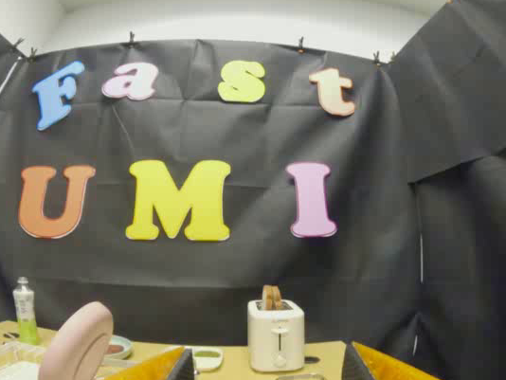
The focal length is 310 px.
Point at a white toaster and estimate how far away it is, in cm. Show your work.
Position in the image: (274, 326)
Endpoints: (247, 335), (304, 335)
Apparent size = 304 − 247 = 57 px
True size ≈ 12.6 cm
Distance = focal length × true size ÷ apparent size = 310 × 12.6 ÷ 57 = 68.5 cm
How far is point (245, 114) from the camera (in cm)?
108.2
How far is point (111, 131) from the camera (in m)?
0.955
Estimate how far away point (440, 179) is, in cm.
95.3
